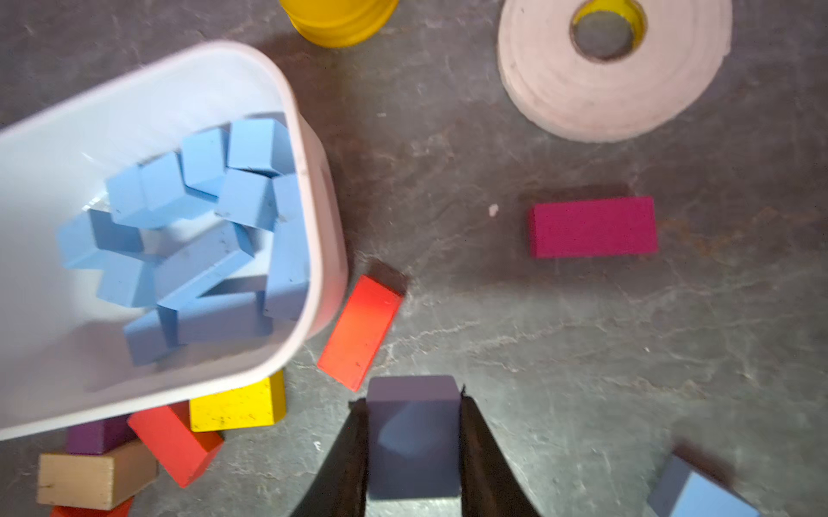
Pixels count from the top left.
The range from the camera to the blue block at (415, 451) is eighty-six millimetres.
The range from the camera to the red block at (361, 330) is one hundred seventy-six millimetres.
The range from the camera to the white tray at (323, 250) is one hundred thirty-three millimetres.
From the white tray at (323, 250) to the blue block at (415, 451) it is eighty-four millimetres.
